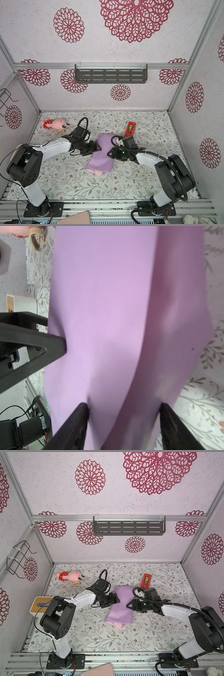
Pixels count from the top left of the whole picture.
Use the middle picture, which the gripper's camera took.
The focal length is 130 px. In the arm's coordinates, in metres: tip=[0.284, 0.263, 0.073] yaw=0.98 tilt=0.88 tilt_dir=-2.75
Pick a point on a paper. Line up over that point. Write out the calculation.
Paper: at (110, 304)
Going straight down, the gripper lands at: (161, 387)
Gap right in the image ≈ 0.016 m (measured parallel to the ground, though from here the point appears left of the landing spot)
Gap up in the image ≈ 0.066 m
Image right, in the arm's axes = (cos(yaw), sin(yaw)) = (cos(0.98), sin(0.98)) = (0.557, 0.830)
Image up, in the arm's axes = (-sin(yaw), cos(yaw)) = (-0.830, 0.557)
Move = gap right × image right + gap up × image up = 0.016 × (0.557, 0.830) + 0.066 × (-0.830, 0.557) = (-0.046, 0.050) m
Goal = tip + move = (0.284, 0.263) + (-0.046, 0.050) = (0.238, 0.313) m
Length of the move = √((-0.046)² + 0.050²) = 0.068 m
Already lined up (within 0.02 m)? 0.068 ≥ 0.02, so no
